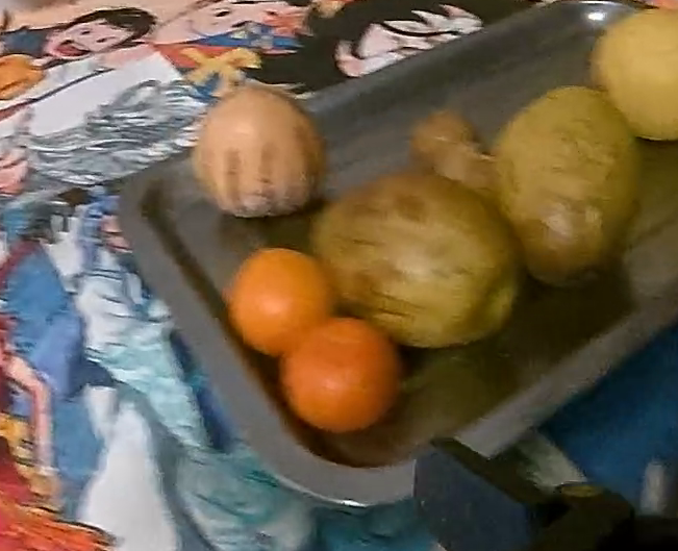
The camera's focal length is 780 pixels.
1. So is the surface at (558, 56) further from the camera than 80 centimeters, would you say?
no
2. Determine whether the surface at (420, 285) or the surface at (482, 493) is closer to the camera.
surface at (482, 493)
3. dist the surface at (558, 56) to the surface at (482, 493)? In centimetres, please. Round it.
32
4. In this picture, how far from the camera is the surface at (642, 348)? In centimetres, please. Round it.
22
